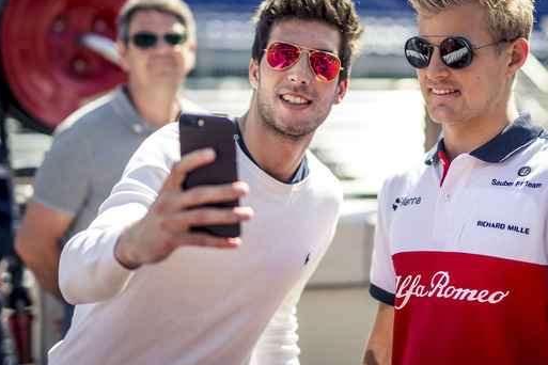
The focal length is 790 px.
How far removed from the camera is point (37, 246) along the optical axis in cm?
328

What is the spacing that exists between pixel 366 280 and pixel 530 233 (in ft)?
6.27

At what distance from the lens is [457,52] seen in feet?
6.56

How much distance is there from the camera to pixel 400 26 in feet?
55.5

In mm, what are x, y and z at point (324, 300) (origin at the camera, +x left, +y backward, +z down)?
(-233, -3657, 547)

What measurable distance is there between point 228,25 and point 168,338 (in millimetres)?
12427

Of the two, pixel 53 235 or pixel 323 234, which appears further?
pixel 53 235

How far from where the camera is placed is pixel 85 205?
3289 millimetres

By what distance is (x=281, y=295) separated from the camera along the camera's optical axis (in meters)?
2.26

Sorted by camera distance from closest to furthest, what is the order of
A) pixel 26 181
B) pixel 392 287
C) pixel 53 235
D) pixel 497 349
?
pixel 497 349
pixel 392 287
pixel 53 235
pixel 26 181

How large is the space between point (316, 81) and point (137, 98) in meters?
1.50

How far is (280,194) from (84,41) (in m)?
2.24

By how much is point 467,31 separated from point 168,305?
105cm

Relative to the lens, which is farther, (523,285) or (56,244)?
(56,244)

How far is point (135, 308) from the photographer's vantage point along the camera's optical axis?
2091 millimetres

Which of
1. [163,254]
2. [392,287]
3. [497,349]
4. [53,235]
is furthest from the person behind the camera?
[53,235]

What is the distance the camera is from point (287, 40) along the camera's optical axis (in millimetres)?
2280

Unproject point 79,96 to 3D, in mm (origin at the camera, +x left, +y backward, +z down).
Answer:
(973, -4057, -432)

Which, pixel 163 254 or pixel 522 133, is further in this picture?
pixel 522 133

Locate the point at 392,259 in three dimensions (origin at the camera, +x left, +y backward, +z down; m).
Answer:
(-0.32, -2.13, 0.21)

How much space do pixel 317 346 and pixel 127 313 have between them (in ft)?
5.66

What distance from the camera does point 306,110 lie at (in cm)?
223

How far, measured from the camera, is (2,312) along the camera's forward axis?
4.43 metres
